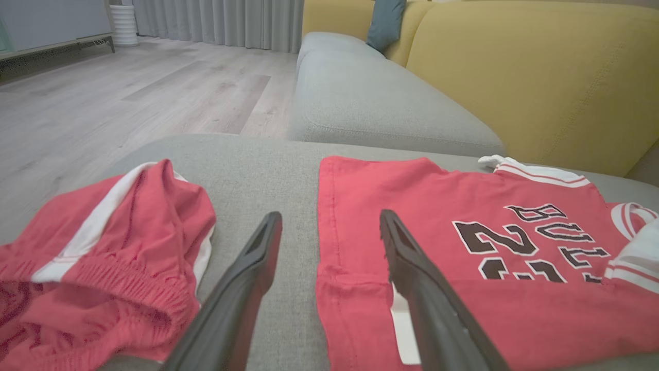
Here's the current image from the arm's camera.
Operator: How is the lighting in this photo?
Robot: Bright, soft and fairly even.
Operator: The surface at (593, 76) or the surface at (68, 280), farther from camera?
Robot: surface at (593, 76)
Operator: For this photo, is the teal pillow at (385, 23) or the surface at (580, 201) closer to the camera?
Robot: surface at (580, 201)
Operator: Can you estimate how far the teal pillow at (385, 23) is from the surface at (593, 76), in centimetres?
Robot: 142.6
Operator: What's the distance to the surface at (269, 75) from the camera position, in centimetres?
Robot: 220.8
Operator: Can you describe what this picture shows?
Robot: Two dark gripper fingers reach over a couch where red and white clothing is laid out, with a living room floor and curtain behind.
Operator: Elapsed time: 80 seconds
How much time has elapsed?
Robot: 80 seconds have elapsed.
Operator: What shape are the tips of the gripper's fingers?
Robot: The fingertips are narrow and rounded.
